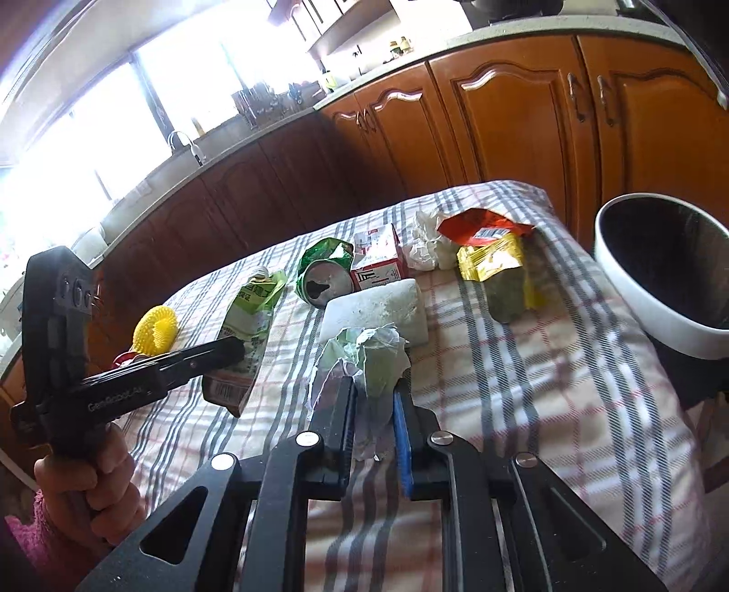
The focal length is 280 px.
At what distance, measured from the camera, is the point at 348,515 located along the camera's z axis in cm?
12.9

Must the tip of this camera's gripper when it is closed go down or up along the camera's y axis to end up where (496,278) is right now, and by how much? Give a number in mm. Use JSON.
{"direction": "up", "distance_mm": 58}

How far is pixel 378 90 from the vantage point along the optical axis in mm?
789

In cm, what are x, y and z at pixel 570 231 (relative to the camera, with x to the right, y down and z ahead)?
(53.4, -21.8, 59.1)

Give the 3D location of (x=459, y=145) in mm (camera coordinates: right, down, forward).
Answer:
(272, -515, 725)

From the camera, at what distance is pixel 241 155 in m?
1.163

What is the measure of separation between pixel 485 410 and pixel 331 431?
97mm

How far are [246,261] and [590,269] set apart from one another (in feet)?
1.742

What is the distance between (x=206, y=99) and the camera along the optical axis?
4.155ft

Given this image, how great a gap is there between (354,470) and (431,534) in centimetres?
6.1

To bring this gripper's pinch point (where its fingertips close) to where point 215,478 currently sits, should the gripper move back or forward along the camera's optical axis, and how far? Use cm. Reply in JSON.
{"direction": "back", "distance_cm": 7.4}

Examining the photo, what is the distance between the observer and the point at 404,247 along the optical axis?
27.6 centimetres

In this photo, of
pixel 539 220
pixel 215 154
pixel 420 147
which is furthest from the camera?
pixel 215 154

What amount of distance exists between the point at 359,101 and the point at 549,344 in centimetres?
117.2

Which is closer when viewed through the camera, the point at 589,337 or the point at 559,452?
the point at 559,452

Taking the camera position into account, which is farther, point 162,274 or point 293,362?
point 162,274

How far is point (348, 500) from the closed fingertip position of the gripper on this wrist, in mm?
71

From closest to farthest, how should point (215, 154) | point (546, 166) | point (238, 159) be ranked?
point (546, 166), point (238, 159), point (215, 154)

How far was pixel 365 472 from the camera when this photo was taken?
14.3cm

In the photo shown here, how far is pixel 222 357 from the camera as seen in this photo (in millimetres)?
155

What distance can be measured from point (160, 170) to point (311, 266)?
6.096 feet

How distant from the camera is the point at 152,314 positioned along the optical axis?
14.44 inches

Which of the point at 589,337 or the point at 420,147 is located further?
the point at 420,147

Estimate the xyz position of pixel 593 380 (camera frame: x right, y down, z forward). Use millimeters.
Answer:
(133, 41, 125)

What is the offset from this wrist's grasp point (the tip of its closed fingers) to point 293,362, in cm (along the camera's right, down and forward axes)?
(-7.1, 0.9, 11.7)

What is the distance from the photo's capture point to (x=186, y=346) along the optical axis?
1.176 feet

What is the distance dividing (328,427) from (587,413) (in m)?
0.138
